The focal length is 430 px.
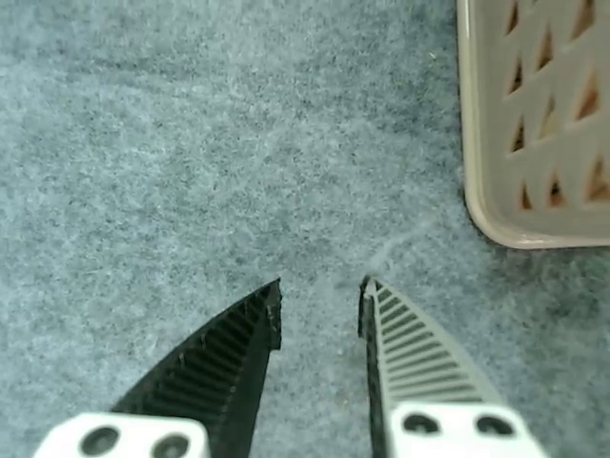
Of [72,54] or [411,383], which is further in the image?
[72,54]

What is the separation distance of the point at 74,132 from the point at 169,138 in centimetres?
3.4

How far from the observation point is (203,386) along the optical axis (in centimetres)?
9.1

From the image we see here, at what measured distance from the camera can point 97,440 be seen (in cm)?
7.2

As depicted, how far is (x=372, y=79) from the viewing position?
145 mm

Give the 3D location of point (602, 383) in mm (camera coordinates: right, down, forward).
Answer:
(95, 49, 136)

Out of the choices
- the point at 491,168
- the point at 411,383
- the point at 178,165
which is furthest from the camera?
the point at 178,165

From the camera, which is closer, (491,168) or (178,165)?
(491,168)

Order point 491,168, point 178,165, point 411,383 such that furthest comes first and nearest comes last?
point 178,165, point 491,168, point 411,383

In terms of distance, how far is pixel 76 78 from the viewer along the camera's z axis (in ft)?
0.500

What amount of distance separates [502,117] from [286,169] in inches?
2.64

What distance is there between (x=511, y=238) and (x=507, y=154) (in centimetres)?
3.4

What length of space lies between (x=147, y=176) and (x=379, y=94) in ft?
0.276

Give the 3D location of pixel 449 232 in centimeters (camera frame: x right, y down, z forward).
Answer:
(4.8, 0.1, 14.2)

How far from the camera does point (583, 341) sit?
13.8 centimetres

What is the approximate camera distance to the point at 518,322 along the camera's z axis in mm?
140

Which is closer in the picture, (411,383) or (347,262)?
(411,383)

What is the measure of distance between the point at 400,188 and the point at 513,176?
0.123 feet

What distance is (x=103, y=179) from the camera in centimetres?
15.1

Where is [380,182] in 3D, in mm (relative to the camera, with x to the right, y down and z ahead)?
(26, -15, 144)

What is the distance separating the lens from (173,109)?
150mm

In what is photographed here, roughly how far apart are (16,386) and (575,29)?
0.192 meters

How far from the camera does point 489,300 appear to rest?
5.54 inches
